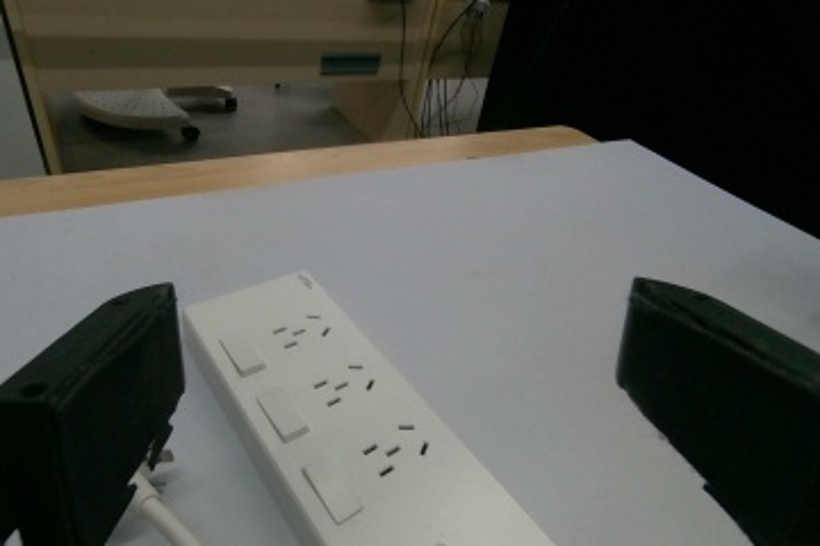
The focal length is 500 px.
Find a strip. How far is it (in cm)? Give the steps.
Pixel: (349, 428)
Edges: (283, 506), (414, 389)
Span in pixels = √((414 − 283)² + (506 − 389)²) = 176 px
Real span ≈ 8.8 cm
Distance = focal length × real span / span in pixels = 500 × 8.8 / 176 = 25.0 cm
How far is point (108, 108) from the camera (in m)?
1.741
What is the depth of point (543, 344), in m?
0.343
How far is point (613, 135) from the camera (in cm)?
119.7
